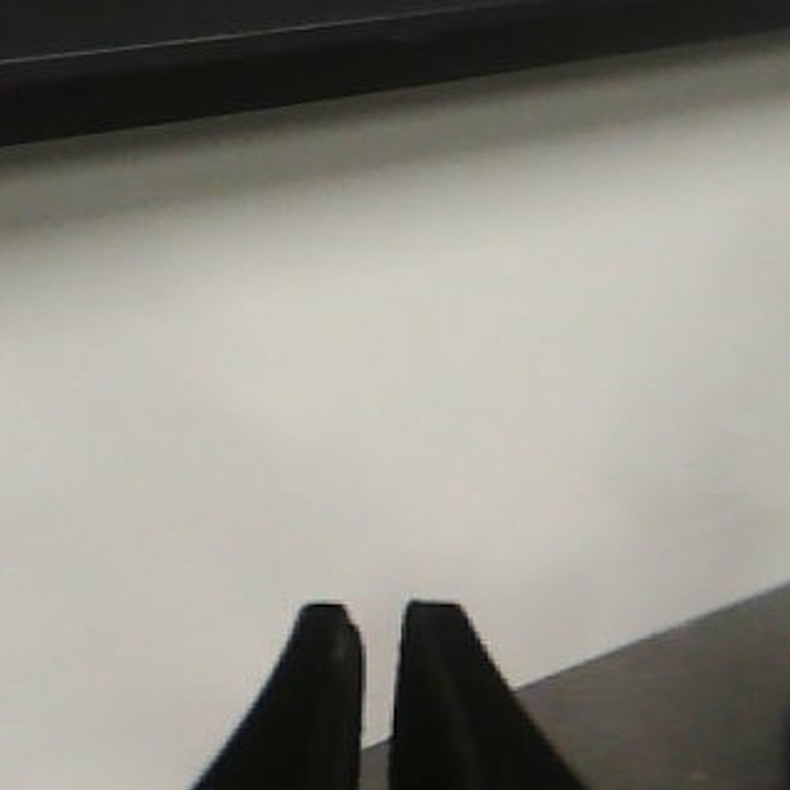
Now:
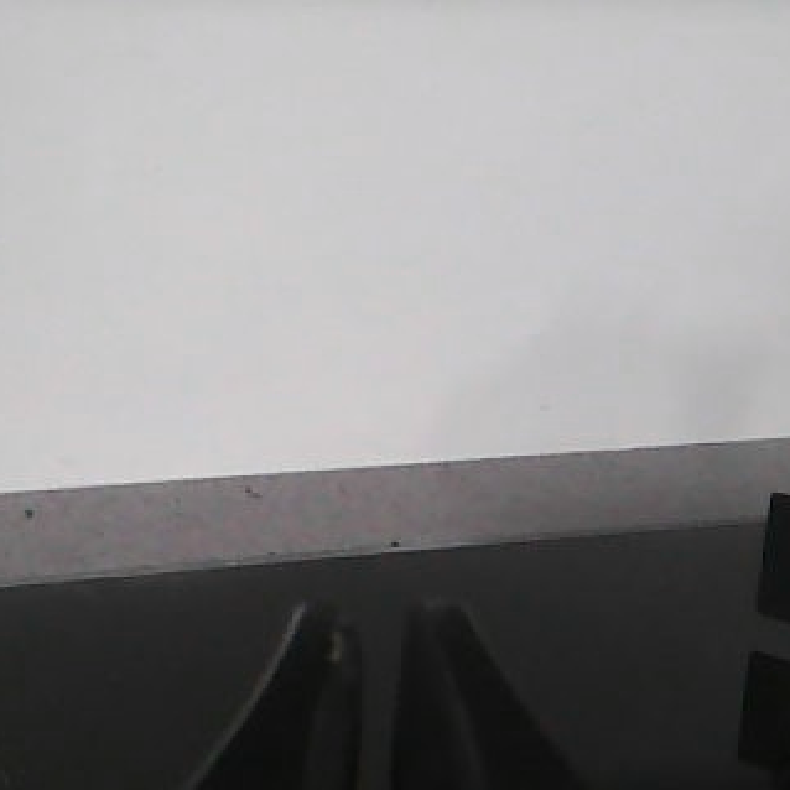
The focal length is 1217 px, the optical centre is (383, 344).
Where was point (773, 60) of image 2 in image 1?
[579, 275]
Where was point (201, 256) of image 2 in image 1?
out of view
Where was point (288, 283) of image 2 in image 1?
[23, 672]
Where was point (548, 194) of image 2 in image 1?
[339, 479]
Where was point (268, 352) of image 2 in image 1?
[8, 755]
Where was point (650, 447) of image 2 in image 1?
hidden
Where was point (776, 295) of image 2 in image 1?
[597, 511]
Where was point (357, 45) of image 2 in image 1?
[74, 379]
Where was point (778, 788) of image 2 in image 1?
out of view
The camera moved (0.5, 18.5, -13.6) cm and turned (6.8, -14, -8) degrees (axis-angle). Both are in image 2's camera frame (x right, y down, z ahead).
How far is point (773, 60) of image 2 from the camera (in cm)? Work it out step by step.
In image 1: (579, 275)
Lens distortion: small
With the camera's turn undone = (579, 275) rotated by (-6.8, 14, 8) degrees = (901, 472)
Disparity in y = 472 - 60 = 412 px
Pixels from centre = 472 - 344 = 128 px
Depth = (focal length * move down - pixels from centre * move ahead) / disparity = (1217 * 18.5 - 128 * (-13.6)) / 412 = (22514.5 - (-1740.8)) / 412 = 24255.3 / 412 = 58.9 cm
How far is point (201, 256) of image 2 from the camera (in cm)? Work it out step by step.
In image 1: out of view, so can't triangulate
Estimated depth ≈ 55.8 cm
